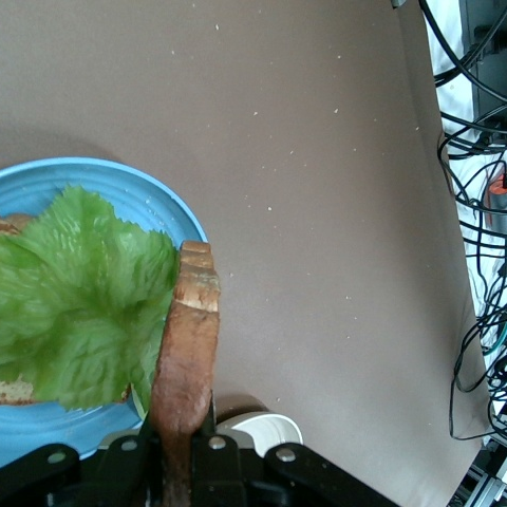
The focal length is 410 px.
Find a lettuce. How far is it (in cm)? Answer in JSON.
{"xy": [64, 305], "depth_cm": 22.3}
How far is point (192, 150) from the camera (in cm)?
28.1
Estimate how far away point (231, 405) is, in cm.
39.6
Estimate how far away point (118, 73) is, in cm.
23.5
